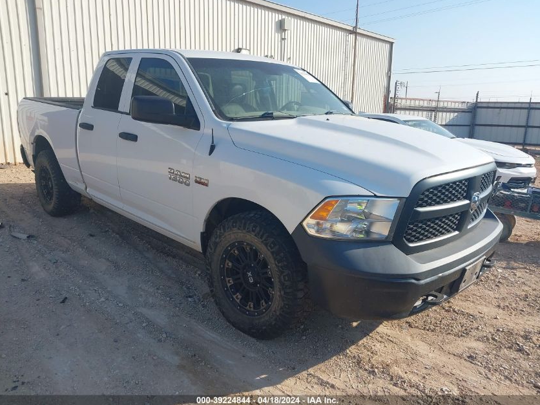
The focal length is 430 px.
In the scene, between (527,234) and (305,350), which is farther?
(527,234)

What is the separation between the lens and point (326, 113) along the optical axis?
4.04 metres

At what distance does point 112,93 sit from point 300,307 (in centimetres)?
306

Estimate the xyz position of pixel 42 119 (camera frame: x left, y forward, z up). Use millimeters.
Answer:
(2908, 5457, 1063)

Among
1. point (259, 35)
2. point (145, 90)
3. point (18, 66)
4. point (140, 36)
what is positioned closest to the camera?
point (145, 90)

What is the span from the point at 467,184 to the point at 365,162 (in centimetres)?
82

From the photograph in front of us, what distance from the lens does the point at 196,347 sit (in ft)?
10.1

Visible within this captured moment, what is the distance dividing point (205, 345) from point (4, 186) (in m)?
5.89

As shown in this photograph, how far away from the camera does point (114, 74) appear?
4.51m

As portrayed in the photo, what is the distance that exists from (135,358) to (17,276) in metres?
1.86

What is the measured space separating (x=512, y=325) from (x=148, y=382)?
291cm

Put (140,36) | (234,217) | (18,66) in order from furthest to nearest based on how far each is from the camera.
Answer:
(140,36) → (18,66) → (234,217)

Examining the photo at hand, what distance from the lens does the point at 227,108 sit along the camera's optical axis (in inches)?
135

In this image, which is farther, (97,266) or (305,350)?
(97,266)

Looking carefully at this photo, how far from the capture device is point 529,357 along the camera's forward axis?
3.11 metres

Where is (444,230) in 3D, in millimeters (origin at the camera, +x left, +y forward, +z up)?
(-1155, 2826, -186)

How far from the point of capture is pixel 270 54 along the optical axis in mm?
14730

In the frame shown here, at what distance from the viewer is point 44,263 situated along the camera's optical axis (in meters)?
4.27

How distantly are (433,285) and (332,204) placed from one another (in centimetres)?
79

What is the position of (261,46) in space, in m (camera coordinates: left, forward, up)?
(0.29, 14.30, 5.24)

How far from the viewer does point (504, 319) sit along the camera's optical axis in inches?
143

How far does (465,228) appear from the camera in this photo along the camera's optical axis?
9.74ft

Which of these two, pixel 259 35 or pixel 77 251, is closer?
pixel 77 251
